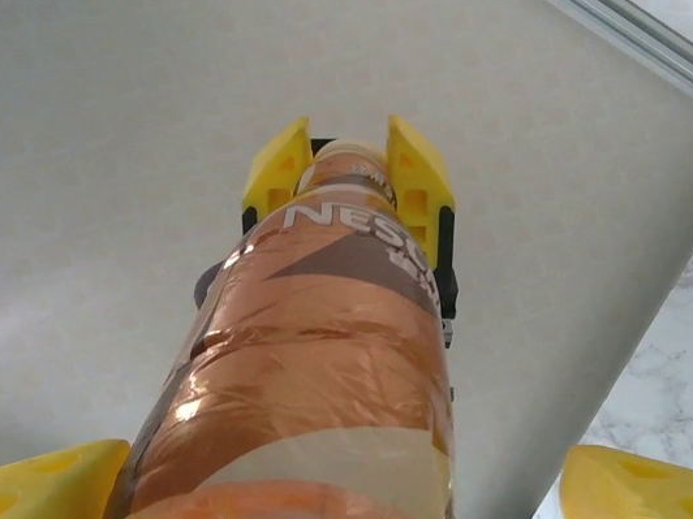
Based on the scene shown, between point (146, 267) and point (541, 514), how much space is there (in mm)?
612

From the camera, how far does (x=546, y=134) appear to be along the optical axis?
2.335ft

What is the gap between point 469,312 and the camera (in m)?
0.716

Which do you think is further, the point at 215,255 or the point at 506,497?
the point at 506,497

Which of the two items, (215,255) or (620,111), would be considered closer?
(215,255)

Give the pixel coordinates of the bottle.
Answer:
(322,346)

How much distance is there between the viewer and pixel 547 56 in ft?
2.317

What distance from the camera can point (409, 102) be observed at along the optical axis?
689mm

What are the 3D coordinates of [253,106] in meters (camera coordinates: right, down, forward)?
(-0.120, -0.198, 0.663)

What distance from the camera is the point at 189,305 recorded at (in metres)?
0.676

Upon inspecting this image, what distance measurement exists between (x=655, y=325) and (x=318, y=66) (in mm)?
553

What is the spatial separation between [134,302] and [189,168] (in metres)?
0.190

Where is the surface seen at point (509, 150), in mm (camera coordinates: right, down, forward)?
(225, -150, 708)

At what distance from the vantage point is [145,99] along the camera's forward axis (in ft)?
2.118

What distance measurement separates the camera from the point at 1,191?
2.092ft

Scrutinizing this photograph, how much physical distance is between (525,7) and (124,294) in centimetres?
66.2

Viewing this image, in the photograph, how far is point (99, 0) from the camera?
62.9cm
